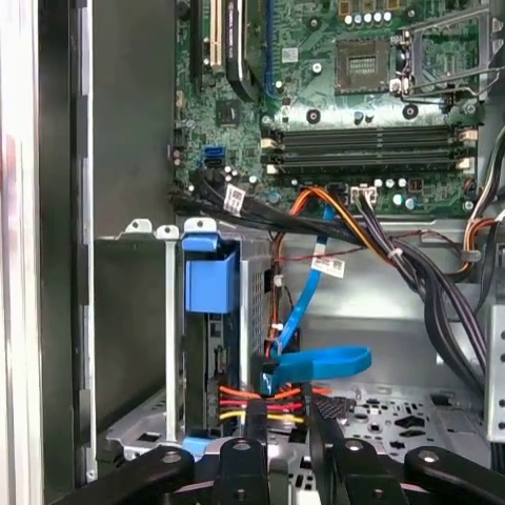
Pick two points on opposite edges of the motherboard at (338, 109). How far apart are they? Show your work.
Actual size: about 24.8 cm
Edge pixels: (175, 109), (482, 109)
Size in the image = 482 - 175 = 307 px
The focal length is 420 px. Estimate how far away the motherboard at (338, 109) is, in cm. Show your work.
Distance from the camera = focal length * actual size / size in the image = 420 * 24.8 / 307 = 33.9 cm
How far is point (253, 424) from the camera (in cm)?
13.7
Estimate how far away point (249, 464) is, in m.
0.102
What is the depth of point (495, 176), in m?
0.311
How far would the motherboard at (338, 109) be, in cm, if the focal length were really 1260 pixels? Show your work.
Distance from the camera = focal length * actual size / size in the image = 1260 * 24.8 / 307 = 101.8 cm
